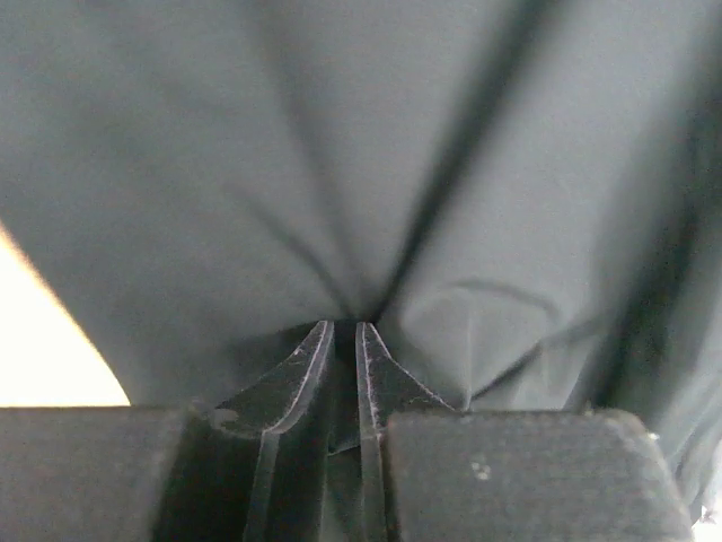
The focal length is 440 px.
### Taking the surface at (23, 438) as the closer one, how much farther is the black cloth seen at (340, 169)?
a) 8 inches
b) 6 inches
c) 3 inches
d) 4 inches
d) 4 inches

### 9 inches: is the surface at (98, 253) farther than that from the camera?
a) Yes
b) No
b) No

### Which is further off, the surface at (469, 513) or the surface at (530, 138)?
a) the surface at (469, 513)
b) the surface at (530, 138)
b) the surface at (530, 138)

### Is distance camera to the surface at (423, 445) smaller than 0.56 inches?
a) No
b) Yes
a) No

